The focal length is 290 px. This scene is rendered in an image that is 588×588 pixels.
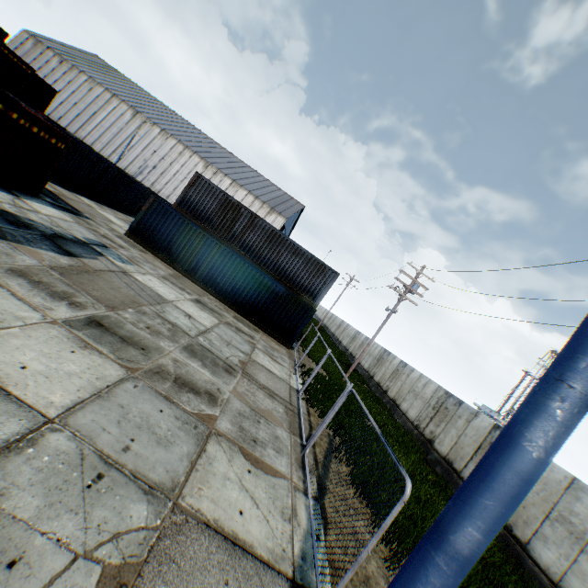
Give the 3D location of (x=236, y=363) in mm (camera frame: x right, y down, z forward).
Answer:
(-2020, 2440, 10344)

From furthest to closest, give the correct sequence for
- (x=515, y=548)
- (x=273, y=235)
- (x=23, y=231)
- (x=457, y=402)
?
(x=273, y=235), (x=457, y=402), (x=515, y=548), (x=23, y=231)

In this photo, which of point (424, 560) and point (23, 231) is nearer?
point (424, 560)

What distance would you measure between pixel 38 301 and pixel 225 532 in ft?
19.1

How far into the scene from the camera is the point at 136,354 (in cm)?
677

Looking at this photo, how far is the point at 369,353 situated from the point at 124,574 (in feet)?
97.9

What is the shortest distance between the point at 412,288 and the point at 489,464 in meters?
19.3

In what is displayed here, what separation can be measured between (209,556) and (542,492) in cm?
1210

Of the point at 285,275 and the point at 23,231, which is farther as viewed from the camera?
the point at 285,275

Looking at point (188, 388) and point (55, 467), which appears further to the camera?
point (188, 388)

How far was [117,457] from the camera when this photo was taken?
13.4 ft

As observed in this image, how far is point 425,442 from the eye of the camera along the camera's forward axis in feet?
53.2

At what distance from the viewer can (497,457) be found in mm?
2043

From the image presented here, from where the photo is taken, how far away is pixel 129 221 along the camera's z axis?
23.4 metres

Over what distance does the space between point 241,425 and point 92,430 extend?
332 cm

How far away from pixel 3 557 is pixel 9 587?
26 cm

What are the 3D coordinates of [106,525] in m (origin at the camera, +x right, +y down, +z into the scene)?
(-2.08, 2.56, 3.25)

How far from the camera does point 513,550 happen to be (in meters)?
9.80

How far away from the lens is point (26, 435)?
3.58 m

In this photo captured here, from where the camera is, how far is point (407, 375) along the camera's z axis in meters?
22.1

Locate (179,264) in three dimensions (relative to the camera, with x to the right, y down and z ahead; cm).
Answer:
(-698, -182, 1794)

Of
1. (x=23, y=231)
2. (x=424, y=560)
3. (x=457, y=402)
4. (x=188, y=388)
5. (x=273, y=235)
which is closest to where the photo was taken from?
(x=424, y=560)

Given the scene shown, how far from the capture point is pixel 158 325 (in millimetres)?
8984
